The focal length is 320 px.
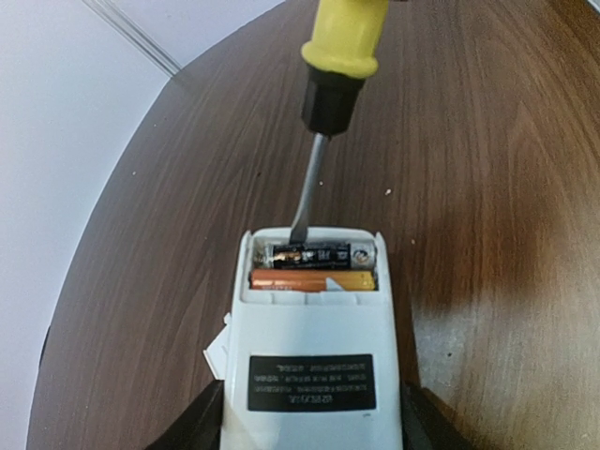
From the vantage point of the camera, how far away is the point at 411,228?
0.426ft

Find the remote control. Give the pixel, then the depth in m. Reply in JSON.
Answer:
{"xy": [309, 330], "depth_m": 0.094}

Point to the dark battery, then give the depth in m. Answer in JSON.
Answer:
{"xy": [323, 254], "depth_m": 0.116}

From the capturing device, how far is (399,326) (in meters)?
0.114

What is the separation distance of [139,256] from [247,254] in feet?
0.682

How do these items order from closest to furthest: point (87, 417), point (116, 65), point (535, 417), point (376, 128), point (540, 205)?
point (535, 417), point (540, 205), point (376, 128), point (87, 417), point (116, 65)

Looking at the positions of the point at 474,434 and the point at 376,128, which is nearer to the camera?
the point at 474,434

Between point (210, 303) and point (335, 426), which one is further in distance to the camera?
point (210, 303)

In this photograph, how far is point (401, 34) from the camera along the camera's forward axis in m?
0.202

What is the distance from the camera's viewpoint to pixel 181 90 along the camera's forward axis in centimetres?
49.1

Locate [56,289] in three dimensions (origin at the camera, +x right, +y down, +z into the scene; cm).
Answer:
(-45.4, 9.9, 44.1)

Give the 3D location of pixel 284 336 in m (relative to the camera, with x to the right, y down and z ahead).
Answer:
(-0.007, 0.031, 0.093)

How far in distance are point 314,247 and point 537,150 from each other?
0.347ft

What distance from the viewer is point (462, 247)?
113mm

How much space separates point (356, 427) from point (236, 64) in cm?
42.5

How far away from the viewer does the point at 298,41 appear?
0.975 feet

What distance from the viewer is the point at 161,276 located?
0.750 feet

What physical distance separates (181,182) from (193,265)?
114 millimetres

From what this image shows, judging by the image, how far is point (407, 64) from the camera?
0.595ft
